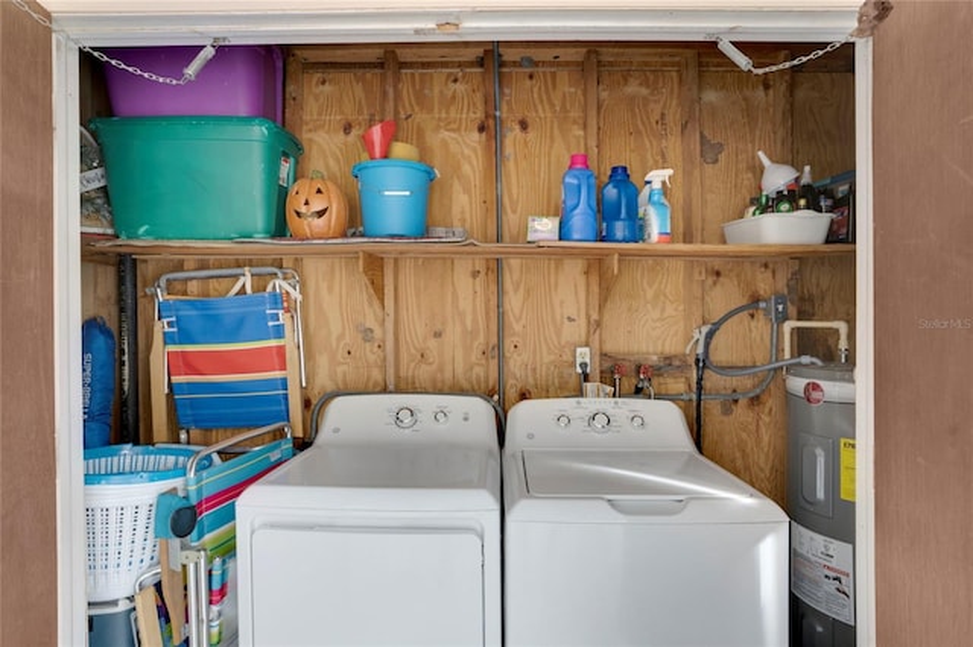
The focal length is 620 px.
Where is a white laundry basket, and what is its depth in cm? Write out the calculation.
Location: (125, 512)
Opposite edges: (102, 600), (145, 445)
Span in pixels = √((145 - 102)² + (600 - 445)²) = 161 px
True span ≈ 40.2 cm
Depth = focal length × true span / span in pixels = 620 × 40.2 / 161 = 154.8 cm
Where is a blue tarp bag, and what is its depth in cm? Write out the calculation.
Location: (98, 380)
Opposite edges: (98, 318), (98, 445)
Span in pixels = 445 - 318 = 127 px
True span ≈ 38.0 cm
Depth = focal length × true span / span in pixels = 620 × 38.0 / 127 = 185.5 cm
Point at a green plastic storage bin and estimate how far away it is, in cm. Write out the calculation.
Location: (196, 176)
Opposite edges: (105, 170), (292, 181)
Span in pixels = √((292 - 105)² + (181 - 170)²) = 187 px
True span ≈ 51.8 cm
Depth = focal length × true span / span in pixels = 620 × 51.8 / 187 = 171.7 cm
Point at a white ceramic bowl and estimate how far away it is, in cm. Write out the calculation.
Location: (779, 228)
Opposite edges: (724, 233), (830, 224)
Span in pixels = √((830 - 724)² + (233 - 224)²) = 106 px
True span ≈ 29.7 cm
Depth = focal length × true span / span in pixels = 620 × 29.7 / 106 = 173.7 cm
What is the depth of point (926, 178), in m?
1.06
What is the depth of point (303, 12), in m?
1.17
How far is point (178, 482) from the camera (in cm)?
156.9
